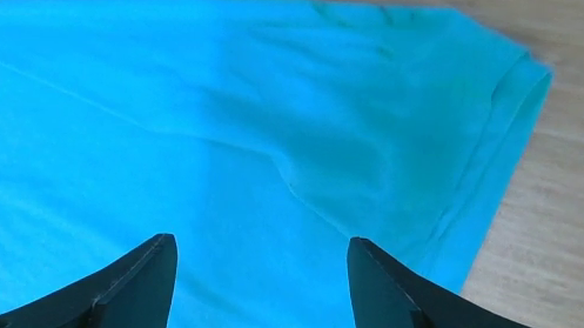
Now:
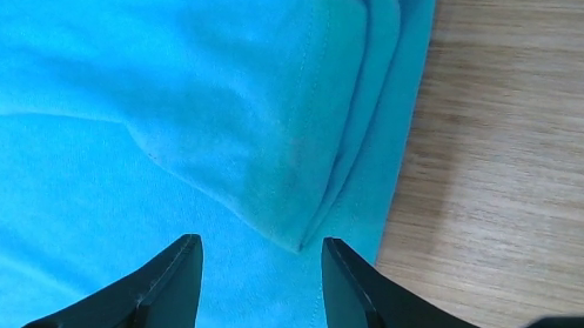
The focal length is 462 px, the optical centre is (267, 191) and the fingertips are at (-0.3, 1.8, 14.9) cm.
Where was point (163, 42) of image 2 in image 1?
[325, 101]
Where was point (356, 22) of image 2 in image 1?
[482, 120]
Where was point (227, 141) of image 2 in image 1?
[358, 185]
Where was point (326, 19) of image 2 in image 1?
[460, 113]
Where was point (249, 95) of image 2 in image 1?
[385, 154]
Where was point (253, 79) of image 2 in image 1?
[390, 142]
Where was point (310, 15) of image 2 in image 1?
[450, 108]
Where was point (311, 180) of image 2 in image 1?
[422, 224]
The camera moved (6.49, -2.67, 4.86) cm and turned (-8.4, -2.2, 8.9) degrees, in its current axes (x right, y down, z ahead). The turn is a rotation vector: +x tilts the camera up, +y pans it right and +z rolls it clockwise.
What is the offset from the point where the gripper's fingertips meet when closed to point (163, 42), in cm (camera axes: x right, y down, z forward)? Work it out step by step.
Same point in image 1: (325, 101)
Lens distortion: small
Corrected for the turn = (325, 101) rotated by (8.4, 2.2, -8.9) degrees = (325, 18)
Disparity in x = 325 - 163 = 162 px
Pixels from centre = 325 - 267 = 58 px
Depth = (focal length * move right - pixels from centre * move ahead) / disparity = (462 * 6.49 - 58 * 4.86) / 162 = (2998.38 - 281.88) / 162 = 2716.5 / 162 = 16.8 cm
Right of the camera = (x - centre x) * depth / focal length = (163 - 267) * 16.8 / 462 = -3.8 cm
Down from the camera = (y - centre y) * depth / focal length = (42 - 191) * 16.8 / 462 = -5.4 cm
Offset = (right, down, depth) - fingertips = (-3.8, -5.4, 16.8) - (-0.3, 1.8, 14.9) = (-3.5, -7.2, 1.9) cm
If I closed now, would that point be between the fingertips? no
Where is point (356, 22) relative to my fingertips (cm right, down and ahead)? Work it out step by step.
Same point in image 1: (482, 120)
Lens distortion: small
Corrected for the turn = (482, 120) rotated by (8.4, 2.2, -8.9) degrees = (493, 10)
Disparity in x = 493 - 356 = 137 px
Pixels from centre = 493 - 267 = 226 px
Depth = (focal length * move right - pixels from centre * move ahead) / disparity = (462 * 6.49 - 226 * 4.86) / 137 = (2998.38 - 1098.36) / 137 = 1900.02 / 137 = 13.9 cm
Right of the camera = (x - centre x) * depth / focal length = (356 - 267) * 13.9 / 462 = 2.7 cm
Down from the camera = (y - centre y) * depth / focal length = (22 - 191) * 13.9 / 462 = -5.1 cm
Offset = (right, down, depth) - fingertips = (2.7, -5.1, 13.9) - (-0.3, 1.8, 14.9) = (3.0, -6.9, -1.0) cm
If I closed now, would that point be between the fingertips? no
